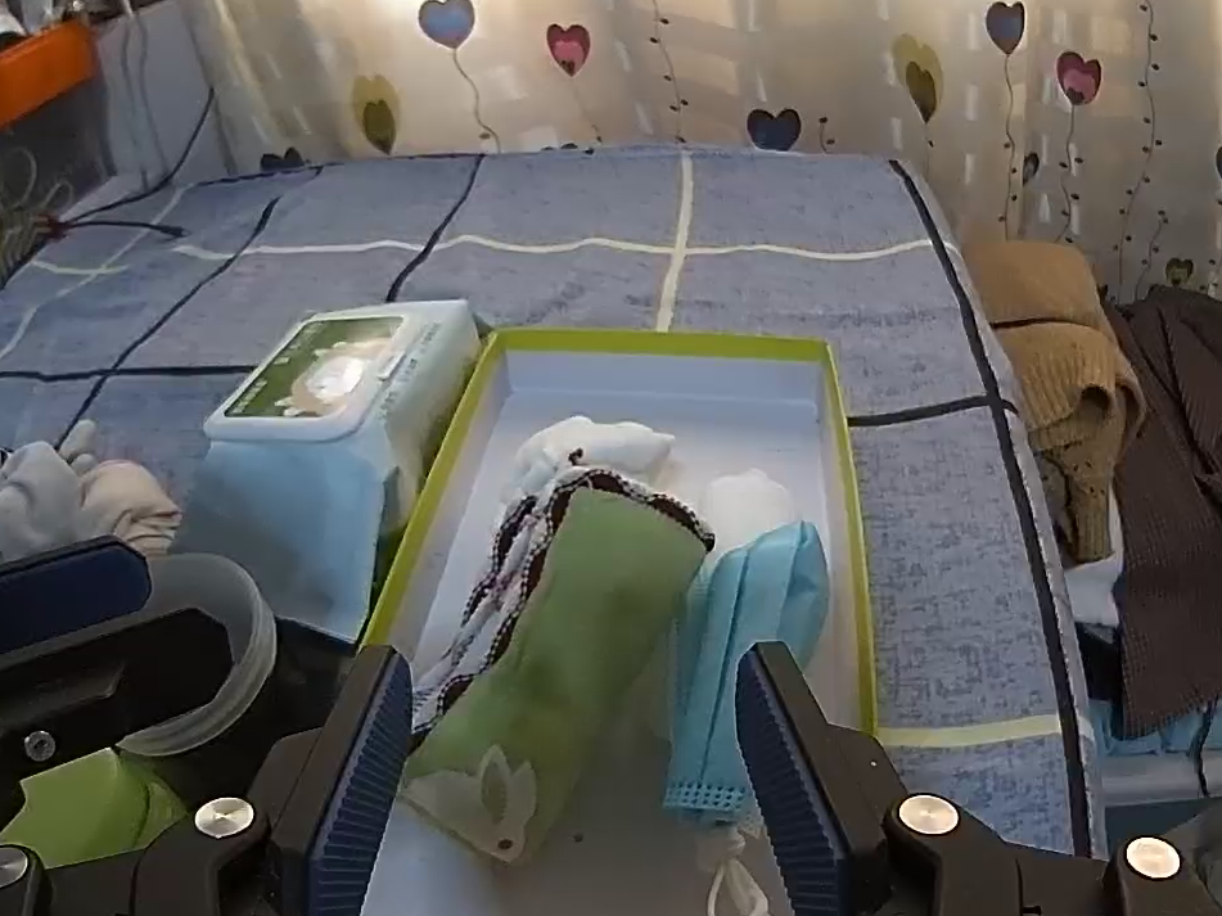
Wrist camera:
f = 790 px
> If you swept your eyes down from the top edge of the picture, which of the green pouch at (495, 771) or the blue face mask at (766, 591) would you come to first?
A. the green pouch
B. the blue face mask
B.
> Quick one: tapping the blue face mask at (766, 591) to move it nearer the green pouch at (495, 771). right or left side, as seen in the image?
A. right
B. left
A.
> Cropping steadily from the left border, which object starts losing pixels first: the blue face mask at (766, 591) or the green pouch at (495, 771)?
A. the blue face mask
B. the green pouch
B.
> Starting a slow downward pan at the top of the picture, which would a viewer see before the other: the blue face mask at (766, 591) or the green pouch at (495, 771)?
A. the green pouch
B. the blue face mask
B.
